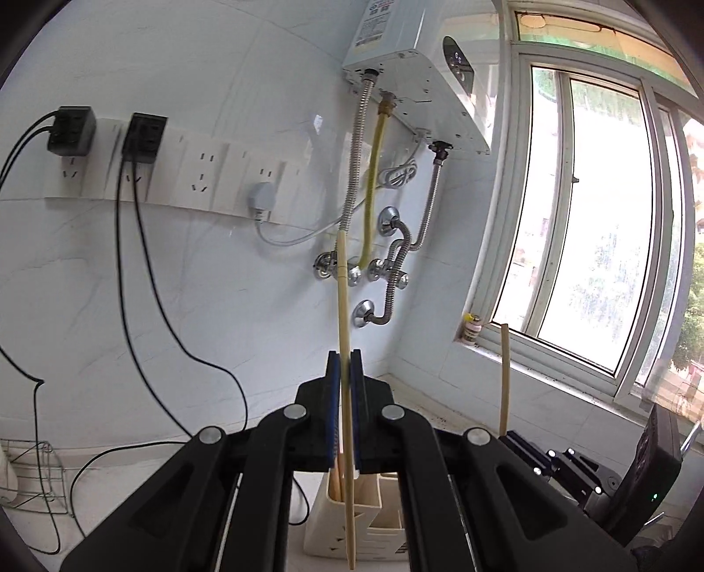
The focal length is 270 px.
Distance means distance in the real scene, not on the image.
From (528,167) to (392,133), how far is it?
0.456m

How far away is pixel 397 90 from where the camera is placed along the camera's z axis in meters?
0.347

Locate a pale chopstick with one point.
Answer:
[343,308]

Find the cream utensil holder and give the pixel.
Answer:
[323,528]

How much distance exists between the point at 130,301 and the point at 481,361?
73.4 cm

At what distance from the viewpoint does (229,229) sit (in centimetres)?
32.8

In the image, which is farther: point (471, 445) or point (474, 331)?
point (474, 331)

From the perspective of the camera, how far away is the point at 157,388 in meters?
0.308

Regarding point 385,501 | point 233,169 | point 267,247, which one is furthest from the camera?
point 267,247

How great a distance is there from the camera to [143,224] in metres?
0.240

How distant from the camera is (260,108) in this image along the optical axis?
0.936ft

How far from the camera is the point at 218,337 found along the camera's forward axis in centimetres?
36.6

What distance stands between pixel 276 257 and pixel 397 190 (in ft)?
1.009

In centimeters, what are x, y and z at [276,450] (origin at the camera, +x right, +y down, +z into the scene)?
(-1.9, 4.0, 6.0)

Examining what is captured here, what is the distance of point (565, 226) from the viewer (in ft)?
1.811

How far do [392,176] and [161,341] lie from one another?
47.3cm

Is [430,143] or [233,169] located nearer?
[233,169]

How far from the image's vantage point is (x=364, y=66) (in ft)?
0.961

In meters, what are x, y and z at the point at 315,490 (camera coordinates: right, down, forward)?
(-0.056, 0.333, 0.370)
